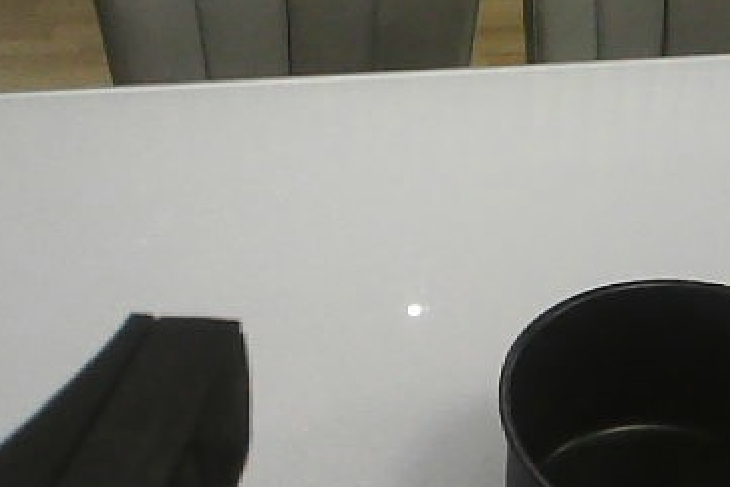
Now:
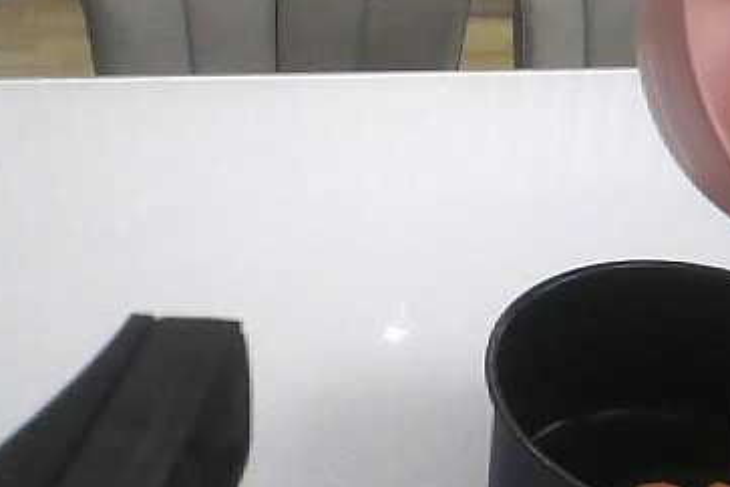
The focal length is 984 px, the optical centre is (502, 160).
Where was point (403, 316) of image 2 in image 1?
[418, 330]
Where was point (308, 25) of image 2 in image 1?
[319, 19]
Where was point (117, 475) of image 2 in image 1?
on the gripper
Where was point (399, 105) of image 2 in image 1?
[410, 106]
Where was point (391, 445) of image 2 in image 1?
[409, 466]
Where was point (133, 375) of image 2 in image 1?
on the gripper
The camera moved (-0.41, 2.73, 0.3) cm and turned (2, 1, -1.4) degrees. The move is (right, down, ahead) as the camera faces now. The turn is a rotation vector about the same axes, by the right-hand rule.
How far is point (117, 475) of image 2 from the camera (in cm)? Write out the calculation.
In image 1: it moves with the camera, so can't triangulate
Depth ≈ 8.2 cm
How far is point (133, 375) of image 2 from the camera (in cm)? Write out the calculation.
In image 1: it moves with the camera, so can't triangulate
Depth ≈ 9.4 cm
